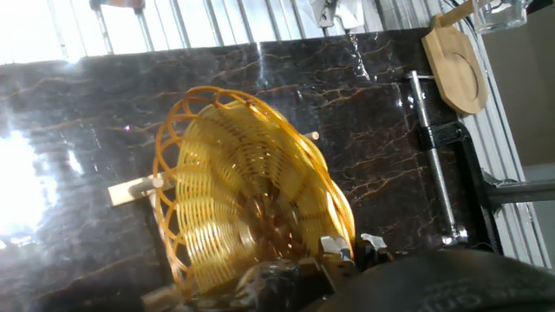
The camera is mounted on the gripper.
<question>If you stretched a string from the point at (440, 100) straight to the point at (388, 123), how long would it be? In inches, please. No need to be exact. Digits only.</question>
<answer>5</answer>
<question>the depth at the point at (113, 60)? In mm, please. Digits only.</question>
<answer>429</answer>
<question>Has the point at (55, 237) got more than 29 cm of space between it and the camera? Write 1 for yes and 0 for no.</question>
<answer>1</answer>
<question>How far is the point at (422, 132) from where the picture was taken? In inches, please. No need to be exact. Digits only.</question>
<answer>25</answer>
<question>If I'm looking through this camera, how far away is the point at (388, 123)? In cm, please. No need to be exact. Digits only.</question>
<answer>61</answer>
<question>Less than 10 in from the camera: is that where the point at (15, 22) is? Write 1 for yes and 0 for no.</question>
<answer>0</answer>
